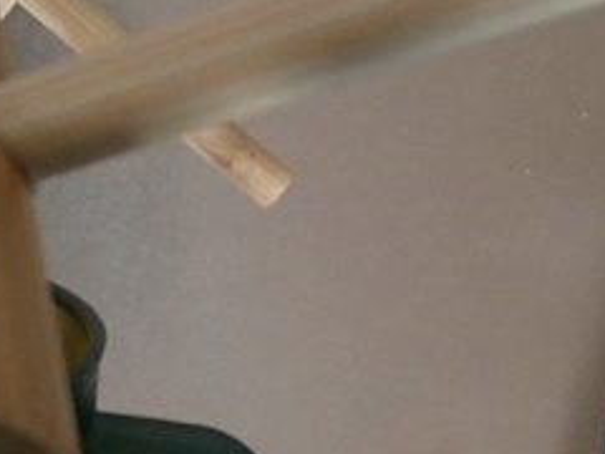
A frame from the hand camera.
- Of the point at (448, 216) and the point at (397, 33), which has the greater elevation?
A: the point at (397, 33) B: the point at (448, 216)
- A
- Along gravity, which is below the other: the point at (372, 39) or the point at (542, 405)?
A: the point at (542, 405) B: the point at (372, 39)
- A
